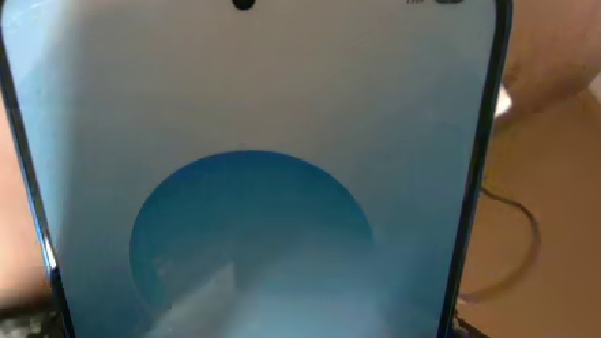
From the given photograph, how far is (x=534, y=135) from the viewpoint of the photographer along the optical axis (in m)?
0.87

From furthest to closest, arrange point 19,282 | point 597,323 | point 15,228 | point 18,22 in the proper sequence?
1. point 597,323
2. point 19,282
3. point 15,228
4. point 18,22

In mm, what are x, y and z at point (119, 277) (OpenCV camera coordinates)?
(-33, 20, 78)

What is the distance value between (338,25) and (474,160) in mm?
32

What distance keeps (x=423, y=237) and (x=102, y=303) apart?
2.37 inches

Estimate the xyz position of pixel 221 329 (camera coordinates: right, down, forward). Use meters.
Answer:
(-0.015, 0.031, 0.083)

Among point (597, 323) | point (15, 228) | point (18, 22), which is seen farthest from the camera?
point (597, 323)

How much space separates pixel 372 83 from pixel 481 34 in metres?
0.02

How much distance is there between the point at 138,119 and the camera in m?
0.07

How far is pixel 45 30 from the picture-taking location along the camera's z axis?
6.3 centimetres

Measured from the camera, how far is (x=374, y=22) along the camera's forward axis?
0.07 meters

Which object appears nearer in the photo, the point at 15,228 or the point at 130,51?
the point at 130,51

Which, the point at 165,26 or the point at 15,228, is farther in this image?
the point at 15,228

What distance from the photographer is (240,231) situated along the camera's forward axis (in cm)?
7.7

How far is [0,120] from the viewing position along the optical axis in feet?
0.59

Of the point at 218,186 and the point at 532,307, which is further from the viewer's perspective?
the point at 532,307

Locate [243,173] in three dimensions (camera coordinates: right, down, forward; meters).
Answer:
(-0.010, 0.001, 0.073)

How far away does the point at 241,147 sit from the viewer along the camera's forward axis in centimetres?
7.2

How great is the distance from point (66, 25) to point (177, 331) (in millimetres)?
58

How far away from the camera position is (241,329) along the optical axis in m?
0.08

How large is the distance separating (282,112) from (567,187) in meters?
0.91

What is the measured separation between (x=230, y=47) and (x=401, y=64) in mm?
26

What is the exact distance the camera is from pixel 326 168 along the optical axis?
0.07 meters
